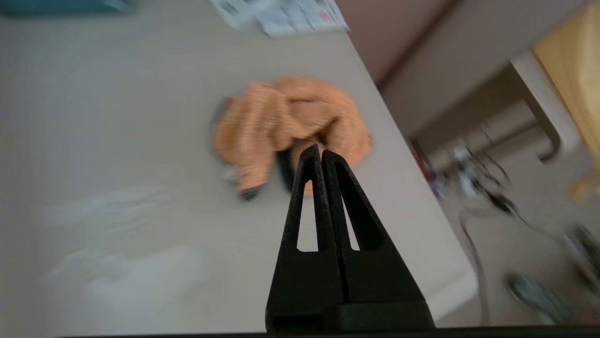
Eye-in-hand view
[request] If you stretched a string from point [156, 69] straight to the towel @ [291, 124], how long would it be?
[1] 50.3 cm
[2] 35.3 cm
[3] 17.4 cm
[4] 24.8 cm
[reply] [3]
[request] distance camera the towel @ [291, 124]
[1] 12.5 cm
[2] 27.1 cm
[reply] [2]
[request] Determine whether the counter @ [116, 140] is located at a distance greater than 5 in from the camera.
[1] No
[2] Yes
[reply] [2]
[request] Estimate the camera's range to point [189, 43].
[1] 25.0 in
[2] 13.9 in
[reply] [2]
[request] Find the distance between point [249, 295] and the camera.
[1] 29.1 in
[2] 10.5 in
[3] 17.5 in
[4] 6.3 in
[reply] [2]
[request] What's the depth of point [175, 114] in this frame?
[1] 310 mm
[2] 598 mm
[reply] [1]
